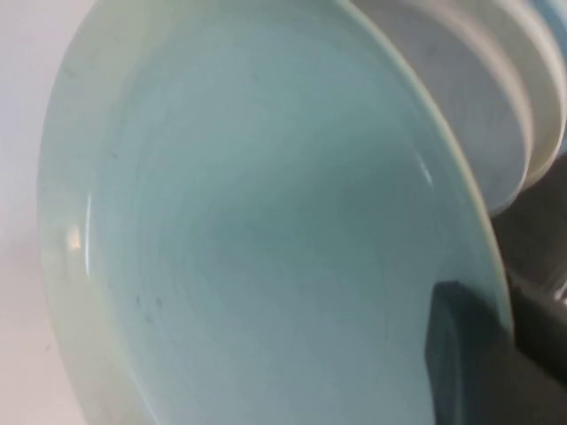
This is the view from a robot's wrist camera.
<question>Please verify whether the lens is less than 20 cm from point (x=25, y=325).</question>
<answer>No.</answer>
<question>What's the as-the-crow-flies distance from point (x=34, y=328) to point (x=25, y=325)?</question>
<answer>0.8 cm.</answer>
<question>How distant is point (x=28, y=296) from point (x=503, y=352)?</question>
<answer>42.0 cm.</answer>
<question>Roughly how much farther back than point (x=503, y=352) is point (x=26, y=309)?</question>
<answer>34.5 cm.</answer>
